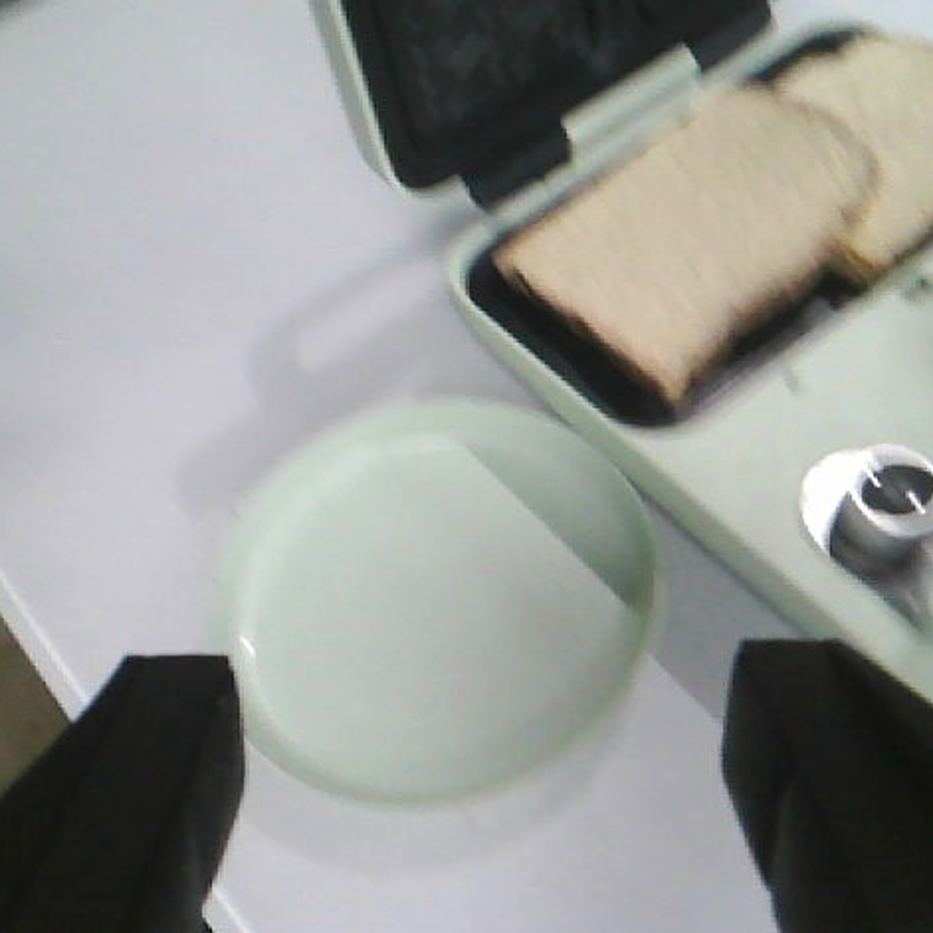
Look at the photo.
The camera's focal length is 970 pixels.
Operator: Can I get the width of the plate seen at (440, 593) (inches)?
Robot: 6.9 in
Operator: How far back from the lens is the plate seen at (440, 593) (inches)?
Robot: 15.8 in
